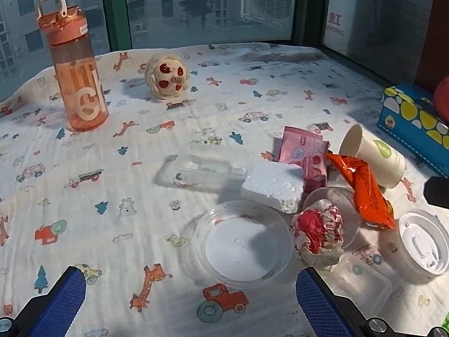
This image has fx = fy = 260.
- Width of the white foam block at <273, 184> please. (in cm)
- The white foam block at <273, 184> has a width of 6.4 centimetres.
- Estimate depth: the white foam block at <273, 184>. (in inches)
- The z-distance from the camera to the white foam block at <273, 184> is 10.5 inches.
